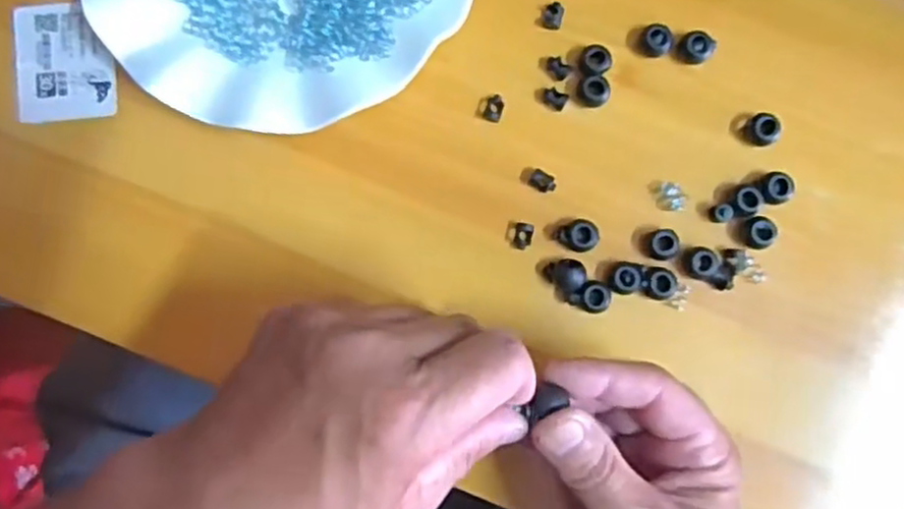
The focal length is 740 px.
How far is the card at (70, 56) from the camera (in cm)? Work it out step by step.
Edge pixels: (64, 2), (64, 121)
Real size ~ 6.0 cm
Size in the image = 121 - 2 = 119 px
Distance from the camera = focal length * real size / size in the image = 740 * 6.0 / 119 = 37.3 cm
